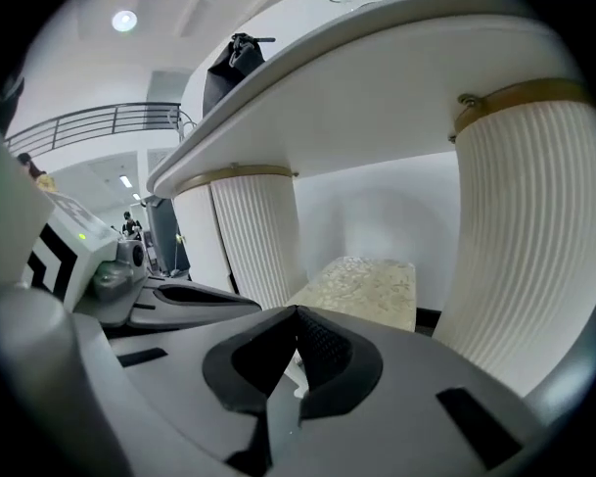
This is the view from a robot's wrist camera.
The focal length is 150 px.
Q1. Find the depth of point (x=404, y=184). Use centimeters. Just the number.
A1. 46.5

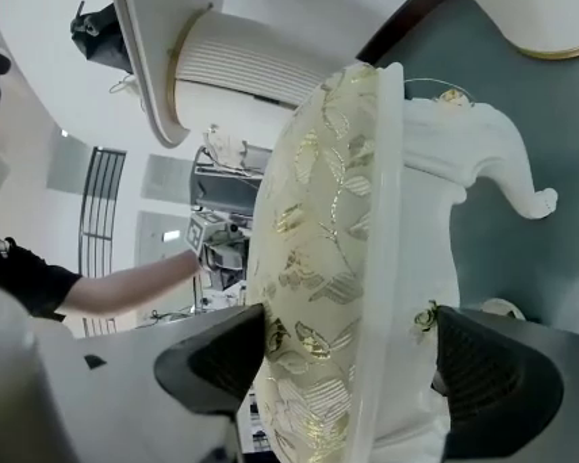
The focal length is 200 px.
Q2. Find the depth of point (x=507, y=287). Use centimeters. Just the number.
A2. 25.5

